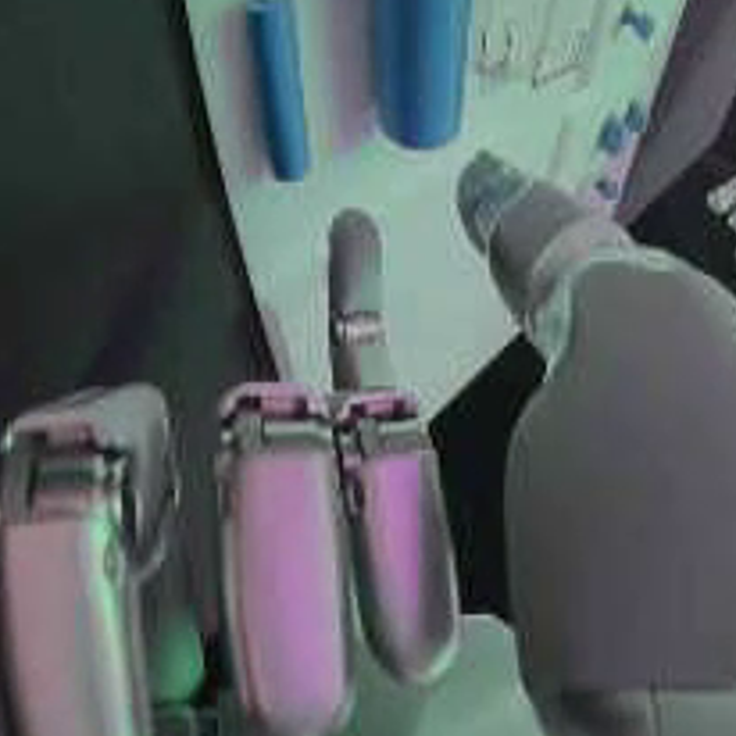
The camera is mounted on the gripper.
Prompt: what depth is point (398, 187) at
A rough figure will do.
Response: Approx. 22 centimetres

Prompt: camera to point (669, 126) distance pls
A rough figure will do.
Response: Approx. 45 centimetres

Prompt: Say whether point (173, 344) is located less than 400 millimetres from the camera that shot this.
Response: Yes

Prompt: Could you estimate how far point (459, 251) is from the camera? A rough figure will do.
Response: Approx. 29 centimetres

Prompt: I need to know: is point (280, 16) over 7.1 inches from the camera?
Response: No

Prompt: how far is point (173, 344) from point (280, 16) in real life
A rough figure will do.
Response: Approx. 11 centimetres

